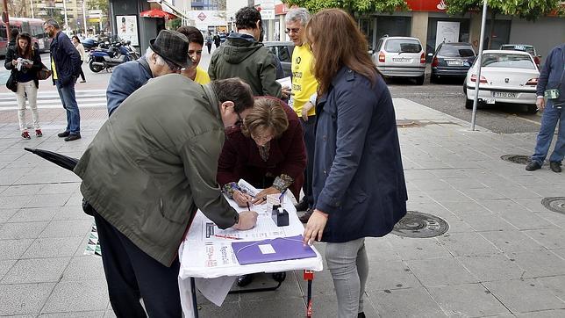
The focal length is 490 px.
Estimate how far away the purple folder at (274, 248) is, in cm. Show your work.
Edge pixels: (234, 255), (311, 247)
Real size: about 35.7 cm
Size in the image = sqrt((311 - 234)^2 + (255 - 247)^2) = 77 px
Distance = focal length * real size / size in the image = 490 * 35.7 / 77 = 227.2 cm
